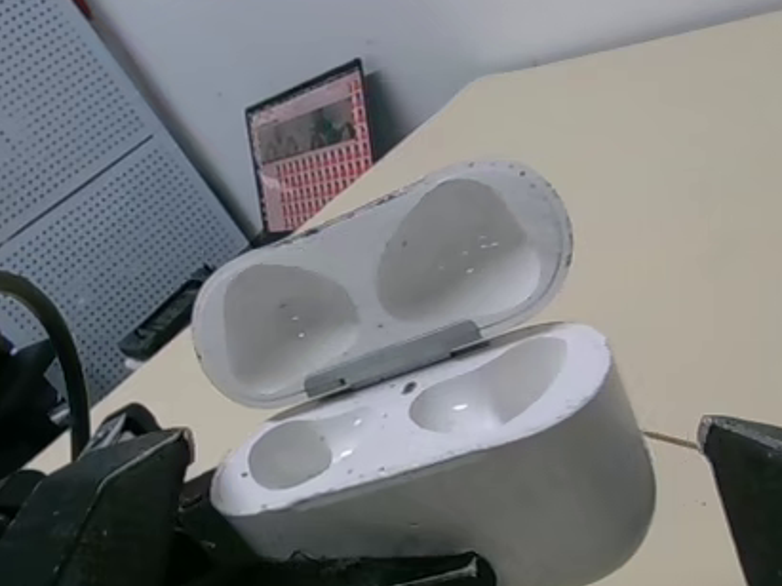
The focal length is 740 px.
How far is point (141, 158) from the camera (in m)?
1.26
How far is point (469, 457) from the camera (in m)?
0.08
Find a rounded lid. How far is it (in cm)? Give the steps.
Position in the image: (470, 246)
Endpoints: (199, 353), (566, 216)
Apparent span = √((566 − 199)² + (353 − 216)²) = 392 px
Physical span ≈ 5.6 cm
Distance from the camera = focal length × physical span / apparent span = 740 × 5.6 / 392 = 10.6 cm
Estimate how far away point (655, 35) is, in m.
0.62
